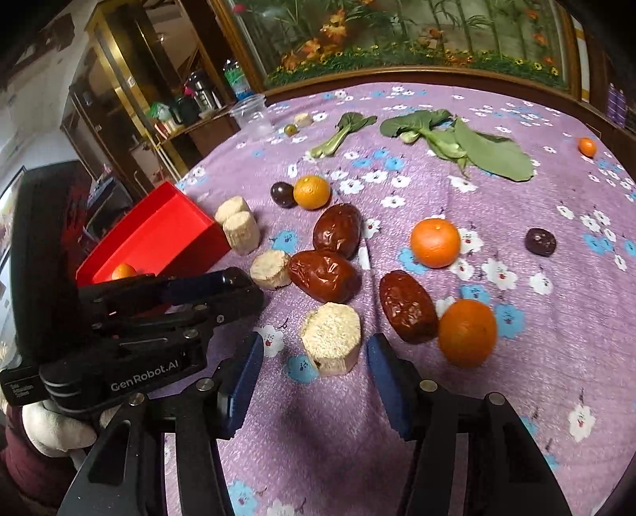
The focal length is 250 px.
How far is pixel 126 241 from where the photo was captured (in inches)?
12.59

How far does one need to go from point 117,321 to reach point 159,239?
9.16 inches

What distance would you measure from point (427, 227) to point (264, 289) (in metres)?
0.121

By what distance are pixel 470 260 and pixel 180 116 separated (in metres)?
1.841

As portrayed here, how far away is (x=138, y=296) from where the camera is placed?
0.447 ft

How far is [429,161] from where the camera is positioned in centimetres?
21.5

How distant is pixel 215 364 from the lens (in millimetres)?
151

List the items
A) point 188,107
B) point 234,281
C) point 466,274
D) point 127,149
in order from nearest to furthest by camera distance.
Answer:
1. point 466,274
2. point 234,281
3. point 188,107
4. point 127,149

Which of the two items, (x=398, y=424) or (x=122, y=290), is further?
(x=122, y=290)

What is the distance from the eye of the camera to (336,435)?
0.343 ft

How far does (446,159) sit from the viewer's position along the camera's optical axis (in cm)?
20.9

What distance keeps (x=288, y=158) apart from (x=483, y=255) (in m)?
0.264

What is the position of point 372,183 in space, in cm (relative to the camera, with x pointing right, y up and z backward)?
(5.5, 8.6, -21.7)

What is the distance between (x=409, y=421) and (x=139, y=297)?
17.0 cm

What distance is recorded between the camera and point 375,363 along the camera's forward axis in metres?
0.102

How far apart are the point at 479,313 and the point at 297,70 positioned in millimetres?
1475

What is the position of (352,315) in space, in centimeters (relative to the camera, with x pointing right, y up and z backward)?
(2.0, -2.2, -12.4)

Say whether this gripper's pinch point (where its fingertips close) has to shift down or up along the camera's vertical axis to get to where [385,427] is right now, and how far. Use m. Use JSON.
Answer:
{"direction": "down", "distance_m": 0.040}

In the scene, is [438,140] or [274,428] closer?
[274,428]

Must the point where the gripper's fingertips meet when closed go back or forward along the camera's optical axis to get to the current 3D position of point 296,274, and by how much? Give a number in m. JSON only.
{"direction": "forward", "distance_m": 0.023}

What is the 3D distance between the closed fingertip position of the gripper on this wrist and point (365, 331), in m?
0.027

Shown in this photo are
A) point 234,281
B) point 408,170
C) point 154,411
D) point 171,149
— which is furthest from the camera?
point 171,149

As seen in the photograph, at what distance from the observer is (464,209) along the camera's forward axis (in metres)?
0.164

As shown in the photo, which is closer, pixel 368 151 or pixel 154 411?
pixel 154 411

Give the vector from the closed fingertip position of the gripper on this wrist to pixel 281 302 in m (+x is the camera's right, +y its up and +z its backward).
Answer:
(-0.024, 0.017, -0.039)

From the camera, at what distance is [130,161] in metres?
2.578

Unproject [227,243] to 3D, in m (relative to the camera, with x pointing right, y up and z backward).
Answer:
(-0.081, 0.029, -0.219)
